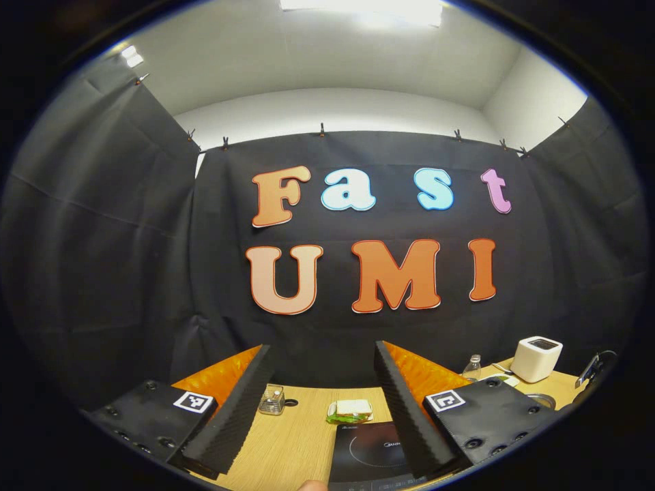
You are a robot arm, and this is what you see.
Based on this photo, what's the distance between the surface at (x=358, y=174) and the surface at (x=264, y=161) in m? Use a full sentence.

The vector from the surface at (x=358, y=174) to the surface at (x=264, y=161) has a length of 0.495 m.

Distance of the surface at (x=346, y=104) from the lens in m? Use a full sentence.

The surface at (x=346, y=104) appears at a camera distance of 1.548 m.

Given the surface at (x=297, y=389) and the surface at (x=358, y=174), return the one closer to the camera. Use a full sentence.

Comparing the surface at (x=297, y=389) and the surface at (x=358, y=174), the smaller distance from the camera belongs to the surface at (x=297, y=389).

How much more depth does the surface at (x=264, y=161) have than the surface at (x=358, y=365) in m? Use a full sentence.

Depth-wise, the surface at (x=264, y=161) exceeds the surface at (x=358, y=365) by 0.319 m.

